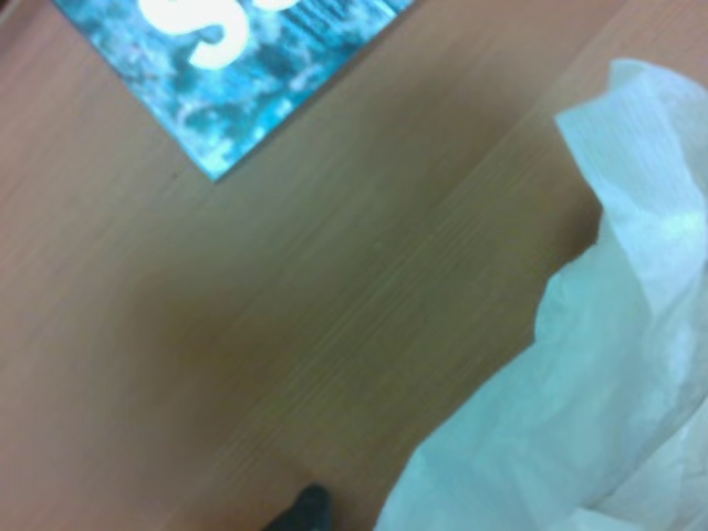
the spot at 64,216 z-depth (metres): 0.117
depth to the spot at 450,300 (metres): 0.127
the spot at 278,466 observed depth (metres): 0.126
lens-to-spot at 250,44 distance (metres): 0.118
